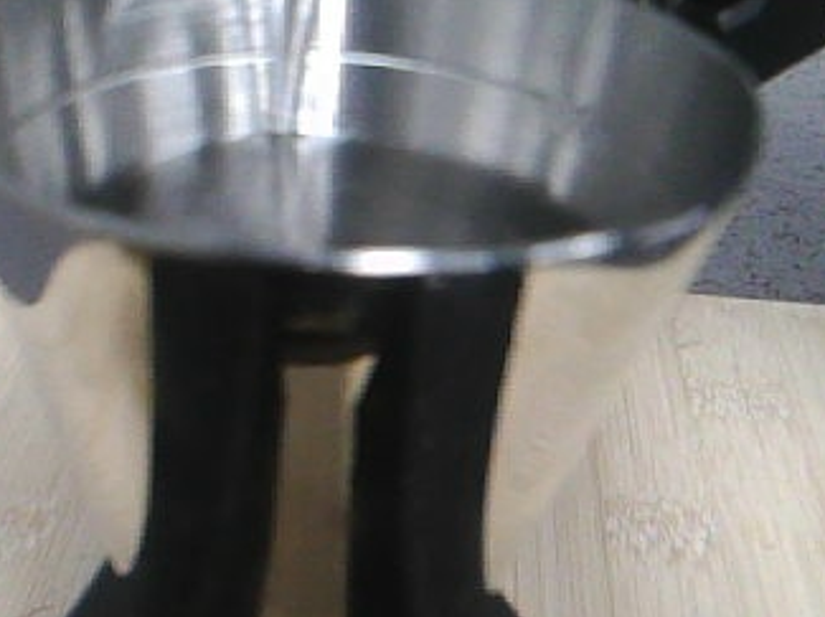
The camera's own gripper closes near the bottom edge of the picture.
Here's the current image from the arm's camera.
Give the two-axis move, ignoring depth, that centers the gripper on the jigger.
A: right 0.2 cm, down 4.9 cm
B: right 0.2 cm, up 4.9 cm
B
